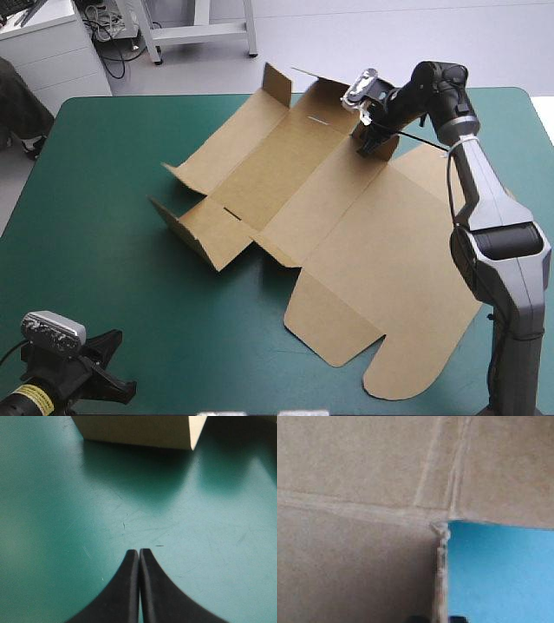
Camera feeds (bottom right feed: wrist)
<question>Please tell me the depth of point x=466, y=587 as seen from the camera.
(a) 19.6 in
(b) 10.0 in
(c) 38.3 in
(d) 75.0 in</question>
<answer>b</answer>
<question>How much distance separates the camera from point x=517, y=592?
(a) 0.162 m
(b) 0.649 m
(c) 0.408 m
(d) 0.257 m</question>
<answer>d</answer>
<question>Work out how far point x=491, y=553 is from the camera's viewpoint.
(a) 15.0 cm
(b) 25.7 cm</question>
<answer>b</answer>
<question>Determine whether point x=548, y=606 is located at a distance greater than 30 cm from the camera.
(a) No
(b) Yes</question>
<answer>a</answer>
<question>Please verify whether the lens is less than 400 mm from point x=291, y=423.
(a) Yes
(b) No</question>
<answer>a</answer>
